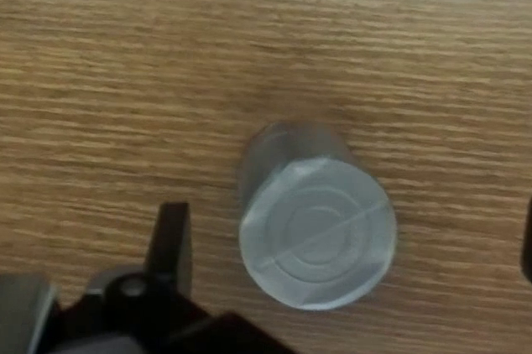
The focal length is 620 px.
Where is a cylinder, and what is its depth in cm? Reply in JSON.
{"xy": [319, 216], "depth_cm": 17.3}
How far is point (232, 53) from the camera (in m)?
0.23
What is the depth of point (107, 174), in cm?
23.3
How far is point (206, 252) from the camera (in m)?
0.24
